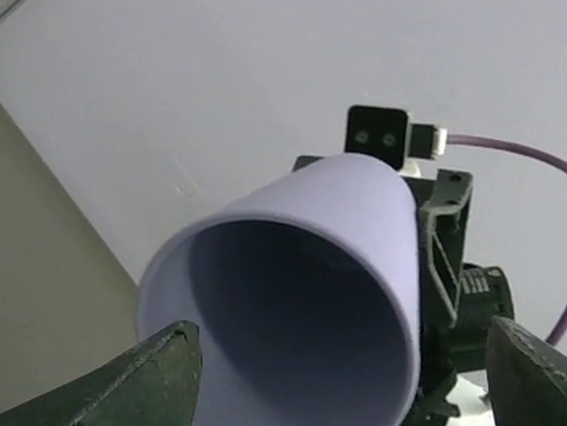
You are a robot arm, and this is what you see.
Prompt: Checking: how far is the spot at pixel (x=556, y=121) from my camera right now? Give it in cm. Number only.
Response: 75.3

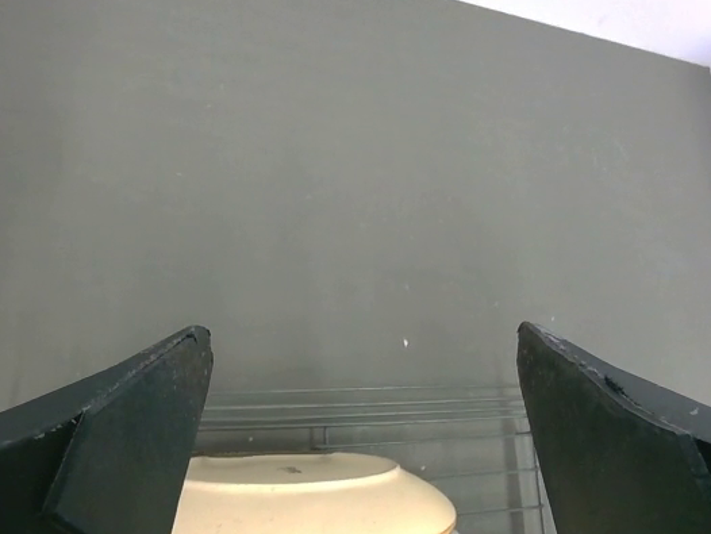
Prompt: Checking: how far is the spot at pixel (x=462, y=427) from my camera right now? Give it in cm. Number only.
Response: 47.0

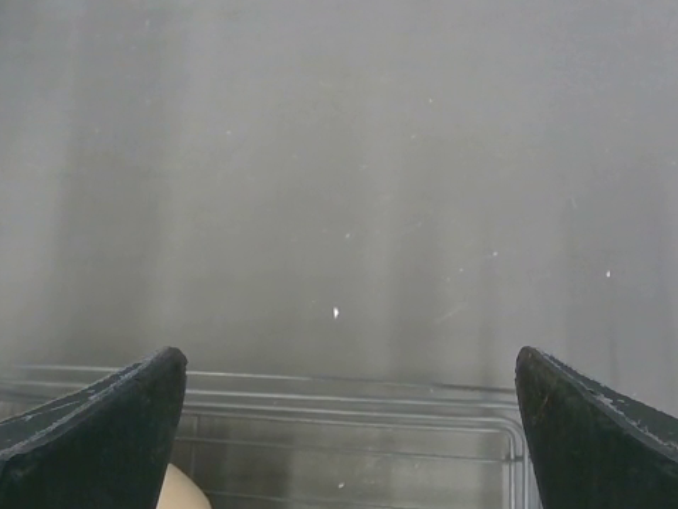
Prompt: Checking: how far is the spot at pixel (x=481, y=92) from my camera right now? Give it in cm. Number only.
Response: 37.3

